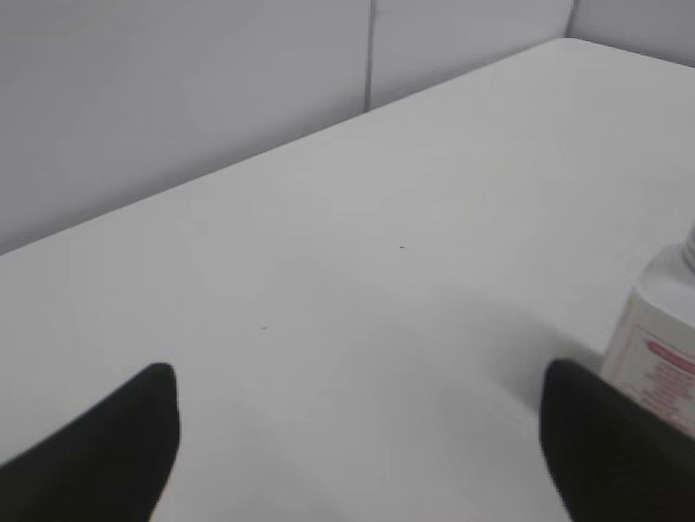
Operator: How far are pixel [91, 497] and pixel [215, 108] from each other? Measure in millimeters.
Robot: 420mm
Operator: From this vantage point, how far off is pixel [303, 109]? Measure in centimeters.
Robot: 53.6cm
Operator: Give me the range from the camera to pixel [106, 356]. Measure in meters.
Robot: 0.312m
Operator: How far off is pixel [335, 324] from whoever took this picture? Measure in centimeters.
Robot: 32.9cm
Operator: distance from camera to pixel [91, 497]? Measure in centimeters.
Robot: 8.4cm
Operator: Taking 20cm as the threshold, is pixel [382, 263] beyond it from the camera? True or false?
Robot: True
